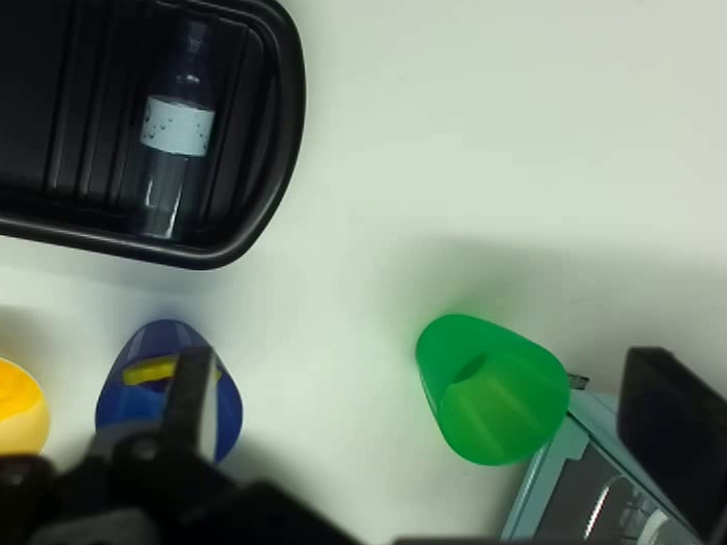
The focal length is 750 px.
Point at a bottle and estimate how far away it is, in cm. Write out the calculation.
Location: (181, 96)
Endpoints: (158, 238), (195, 21)
Apparent size = sqrt((195 - 158)**2 + (238 - 21)**2) = 220 px
Real size ~ 11.9 cm
Depth = focal length * real size / apparent size = 750 * 11.9 / 220 = 40.6 cm
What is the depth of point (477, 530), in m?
0.551
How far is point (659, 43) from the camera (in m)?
0.447
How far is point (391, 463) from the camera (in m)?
0.522
